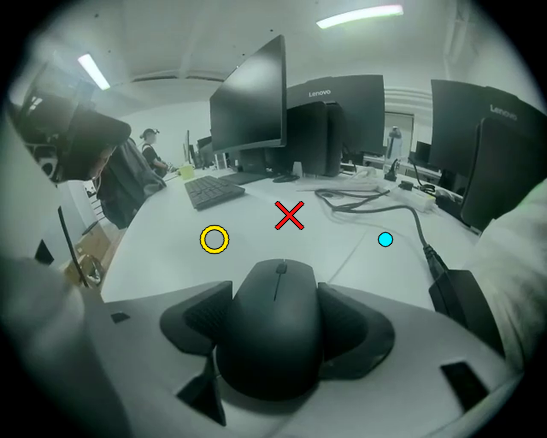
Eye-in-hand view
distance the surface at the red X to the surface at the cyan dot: 16.1 cm
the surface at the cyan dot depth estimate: 15.0 cm
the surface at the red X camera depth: 23.2 cm
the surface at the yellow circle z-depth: 18.1 cm
